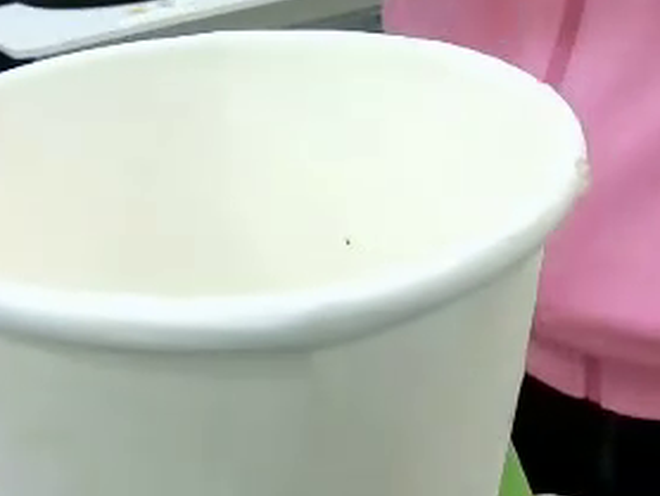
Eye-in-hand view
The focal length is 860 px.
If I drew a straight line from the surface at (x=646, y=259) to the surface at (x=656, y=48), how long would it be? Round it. about 8 cm
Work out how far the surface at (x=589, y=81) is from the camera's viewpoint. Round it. about 32 cm
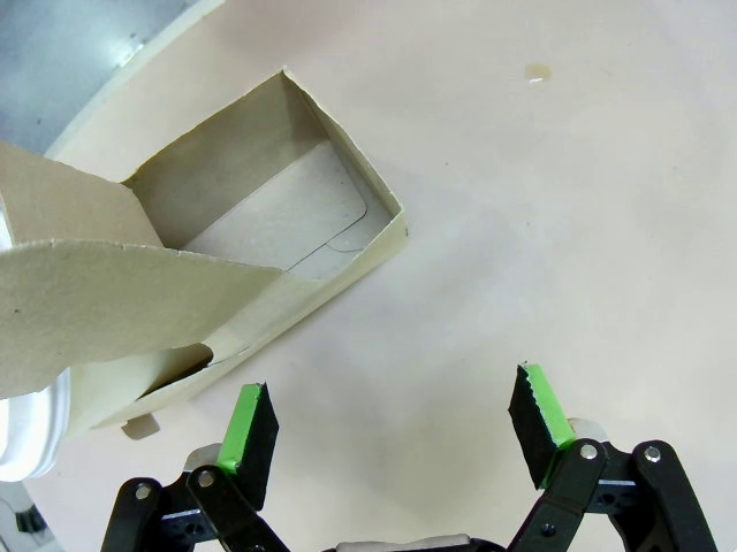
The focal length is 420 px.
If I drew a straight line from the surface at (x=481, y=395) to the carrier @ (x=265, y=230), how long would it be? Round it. about 16 cm
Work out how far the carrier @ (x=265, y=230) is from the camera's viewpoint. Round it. about 25 cm
